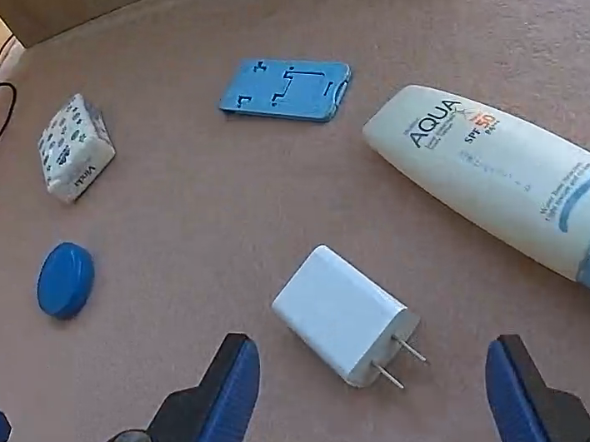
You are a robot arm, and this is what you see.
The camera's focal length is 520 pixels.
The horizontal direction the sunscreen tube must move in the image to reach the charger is left.
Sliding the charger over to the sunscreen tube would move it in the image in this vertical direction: up.
